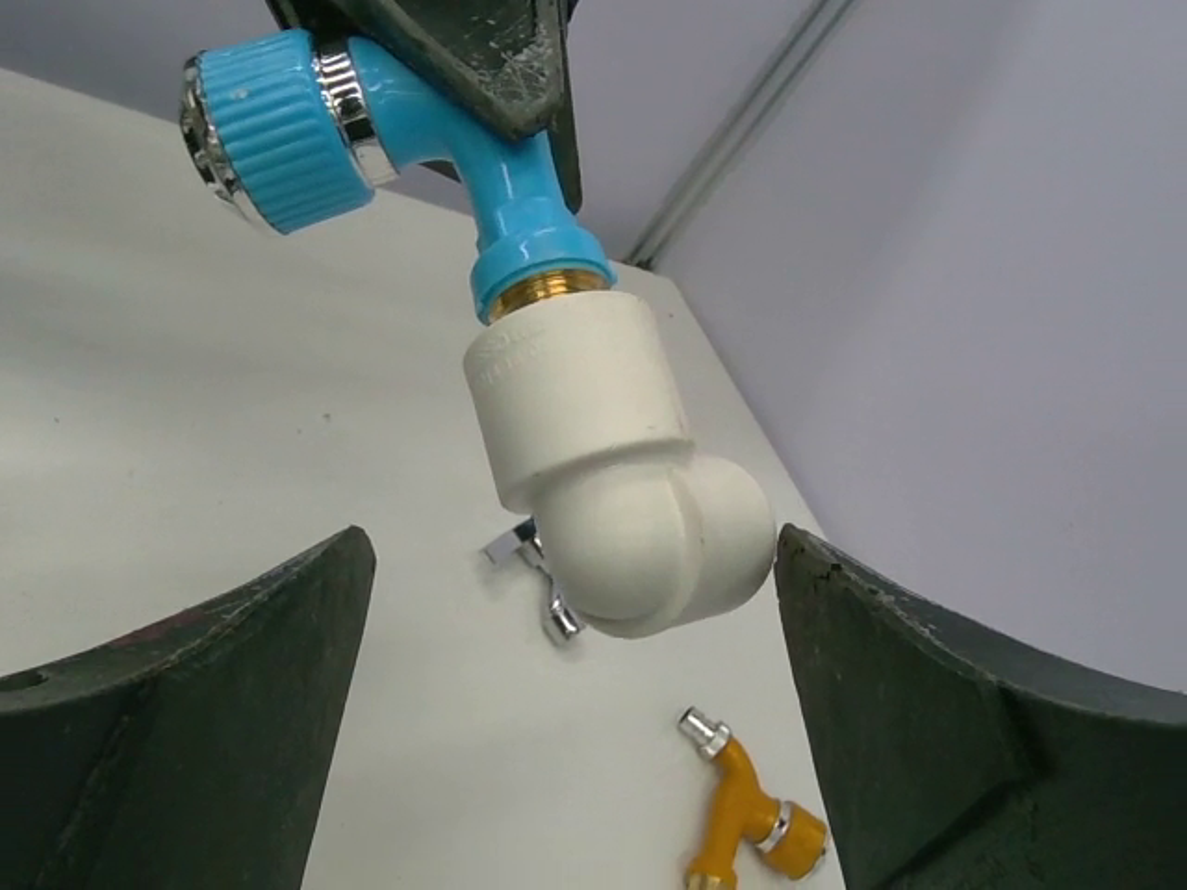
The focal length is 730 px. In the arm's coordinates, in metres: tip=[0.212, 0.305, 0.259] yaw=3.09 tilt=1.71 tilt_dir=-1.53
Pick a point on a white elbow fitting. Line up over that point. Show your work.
White elbow fitting: at (657, 529)
Where the gripper would land: (575, 549)
Error right in the picture ≈ -0.003 m
Error up in the picture ≈ -0.019 m (measured in the arm's xy plane; from this camera angle, the point appears above the landing spot)
Picture right, in the arm's axes = (cos(yaw), sin(yaw)) = (cos(3.09), sin(3.09)) = (-0.999, 0.052)
Picture up, in the arm's axes = (-sin(yaw), cos(yaw)) = (-0.052, -0.999)
Move = error right · picture right + error up · picture up = -0.003 · (-0.999, 0.052) + (-0.019) · (-0.052, -0.999) = (0.004, 0.019) m
Goal = tip + move = (0.212, 0.305) + (0.004, 0.019) = (0.216, 0.324) m
Distance to move = √(0.004² + 0.019²) = 0.019 m
Lined up to begin with (within 0.02 m)? 0.019 < 0.02, so yes
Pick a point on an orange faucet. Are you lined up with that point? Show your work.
Orange faucet: at (785, 833)
Where the gripper would land: (575, 549)
Error right in the picture ≈ 0.279 m
Error up in the picture ≈ 0.074 m (measured in the arm's xy plane; from this camera angle, the point appears below the landing spot)
Picture right, in the arm's axes = (cos(yaw), sin(yaw)) = (cos(3.09), sin(3.09)) = (-0.999, 0.052)
Picture up, in the arm's axes = (-sin(yaw), cos(yaw)) = (-0.052, -0.999)
Move = error right · picture right + error up · picture up = 0.279 · (-0.999, 0.052) + 0.074 · (-0.052, -0.999) = (-0.283, -0.059) m
Goal = tip + move = (0.212, 0.305) + (-0.283, -0.059) = (-0.071, 0.246) m
Distance to move = √((-0.283)² + (-0.059)²) = 0.289 m
Lined up (within 0.02 m)? 0.289 ≥ 0.02, so no
